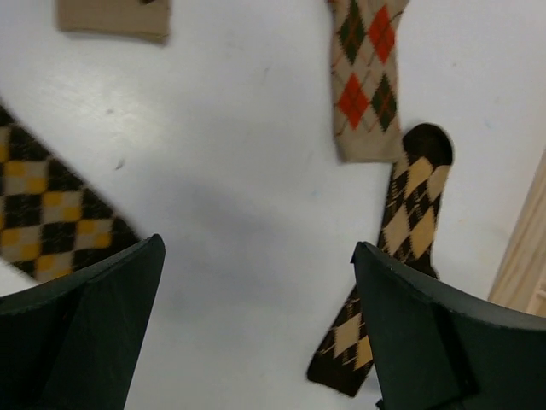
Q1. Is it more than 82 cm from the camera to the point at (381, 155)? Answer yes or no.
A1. no

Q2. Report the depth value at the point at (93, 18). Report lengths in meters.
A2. about 0.229 m

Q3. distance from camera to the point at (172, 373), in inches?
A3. about 11.9 in

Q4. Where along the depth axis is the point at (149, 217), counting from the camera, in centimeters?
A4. about 27.5 cm

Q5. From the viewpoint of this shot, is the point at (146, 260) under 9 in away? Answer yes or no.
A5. yes

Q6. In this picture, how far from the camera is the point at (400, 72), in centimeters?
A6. about 34.2 cm

